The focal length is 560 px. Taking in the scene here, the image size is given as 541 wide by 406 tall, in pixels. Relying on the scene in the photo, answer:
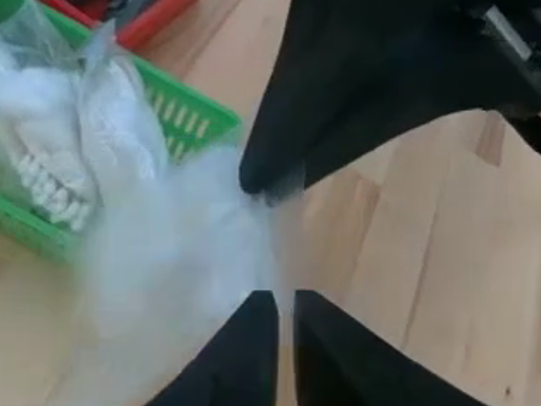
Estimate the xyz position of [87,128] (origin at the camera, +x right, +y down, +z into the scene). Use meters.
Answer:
(-0.078, -0.032, 0.235)

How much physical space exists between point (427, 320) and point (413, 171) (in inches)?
4.52

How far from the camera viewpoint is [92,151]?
9.29 inches

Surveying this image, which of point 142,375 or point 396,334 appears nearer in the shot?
point 142,375

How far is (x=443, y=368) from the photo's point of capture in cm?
34.8

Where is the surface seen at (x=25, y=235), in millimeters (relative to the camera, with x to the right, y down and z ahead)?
(-118, 16, 261)

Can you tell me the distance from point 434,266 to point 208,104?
7.57 inches

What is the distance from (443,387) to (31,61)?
24.2 cm

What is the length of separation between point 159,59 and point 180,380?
34.2 centimetres

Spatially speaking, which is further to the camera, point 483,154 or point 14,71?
point 483,154

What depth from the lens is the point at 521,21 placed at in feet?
0.48

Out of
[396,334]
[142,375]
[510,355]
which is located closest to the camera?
[142,375]

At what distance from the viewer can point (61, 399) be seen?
0.848ft

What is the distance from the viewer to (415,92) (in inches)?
5.89

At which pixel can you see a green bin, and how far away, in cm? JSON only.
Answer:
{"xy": [31, 130], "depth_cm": 23.1}

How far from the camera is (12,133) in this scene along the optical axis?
0.756ft

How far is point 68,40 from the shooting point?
293 mm

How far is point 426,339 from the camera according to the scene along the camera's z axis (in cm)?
35.4
